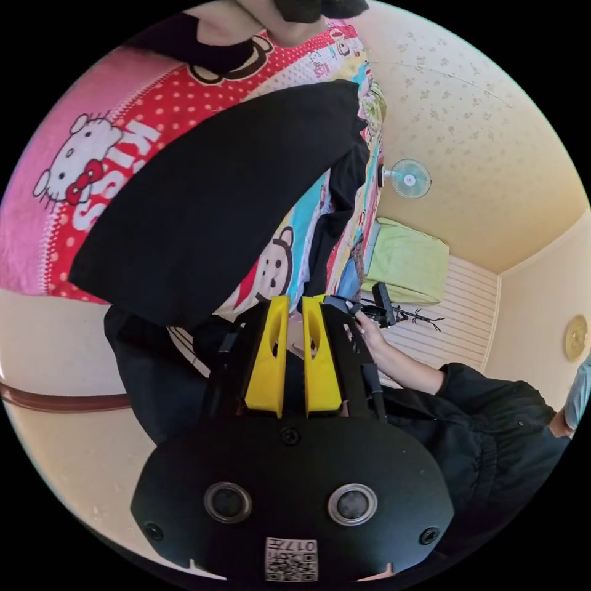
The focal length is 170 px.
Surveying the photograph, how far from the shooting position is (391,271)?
1881mm

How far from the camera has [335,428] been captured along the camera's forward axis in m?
0.048

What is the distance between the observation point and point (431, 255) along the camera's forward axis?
1.740 metres

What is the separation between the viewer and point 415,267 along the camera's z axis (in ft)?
5.900

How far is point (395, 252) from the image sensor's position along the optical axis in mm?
1858

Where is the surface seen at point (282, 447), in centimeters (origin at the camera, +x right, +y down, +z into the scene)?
(-0.5, 4.6, 4.3)

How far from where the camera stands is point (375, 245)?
6.362ft

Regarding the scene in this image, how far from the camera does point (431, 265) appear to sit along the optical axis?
1.742m

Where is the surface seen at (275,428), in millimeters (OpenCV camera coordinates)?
(-8, 43, 48)

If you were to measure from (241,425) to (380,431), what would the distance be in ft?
0.157

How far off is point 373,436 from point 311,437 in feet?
0.069

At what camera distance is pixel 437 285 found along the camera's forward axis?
1724 mm

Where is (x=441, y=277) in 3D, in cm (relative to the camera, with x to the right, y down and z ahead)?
(176.8, -27.8, 171.3)

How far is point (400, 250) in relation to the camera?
6.035ft
